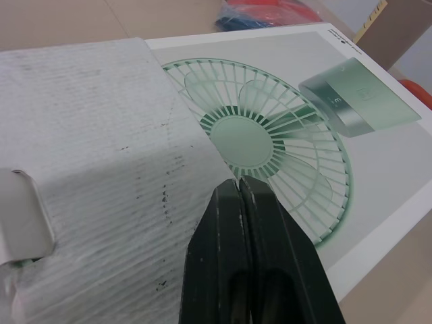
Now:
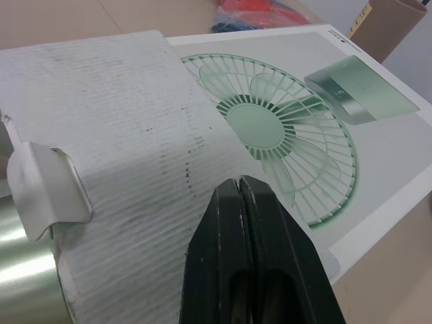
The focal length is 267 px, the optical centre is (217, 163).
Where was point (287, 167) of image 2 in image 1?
[274, 187]
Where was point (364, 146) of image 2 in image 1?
[359, 161]
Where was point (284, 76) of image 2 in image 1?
[277, 83]
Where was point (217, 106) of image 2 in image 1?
[202, 119]
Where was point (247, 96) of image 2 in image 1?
[235, 107]
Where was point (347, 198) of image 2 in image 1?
[338, 220]
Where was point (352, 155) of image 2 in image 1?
[345, 172]
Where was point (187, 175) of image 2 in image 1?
[163, 199]
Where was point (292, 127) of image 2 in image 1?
[282, 142]
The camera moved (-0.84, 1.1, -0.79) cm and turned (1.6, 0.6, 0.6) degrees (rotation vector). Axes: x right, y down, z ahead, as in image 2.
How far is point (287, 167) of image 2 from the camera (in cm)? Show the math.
Same point in image 1: (274, 187)
Lens distortion: small
Corrected for the turn = (274, 187) rotated by (-1.6, -0.6, -0.6) degrees = (272, 194)
Shift in y = 194 - 167 = 27 px
Pixels from centre = 194 - 163 = 31 px
Depth = (focal length * move down - pixels from centre * move ahead) / shift = (267 * 1.1 - 31 * (-0.79)) / 27 = (293.7 - (-24.49)) / 27 = 318.19 / 27 = 11.8 cm
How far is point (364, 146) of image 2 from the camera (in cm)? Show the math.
Same point in image 1: (359, 161)
Lens distortion: small
Corrected for the turn = (359, 161) rotated by (-1.6, -0.6, -0.6) degrees = (355, 167)
Shift in y = 167 - 146 = 21 px
Pixels from centre = 167 - 163 = 4 px
Depth = (focal length * move down - pixels from centre * move ahead) / shift = (267 * 1.1 - 4 * (-0.79)) / 21 = (293.7 - (-3.16)) / 21 = 296.86 / 21 = 14.1 cm
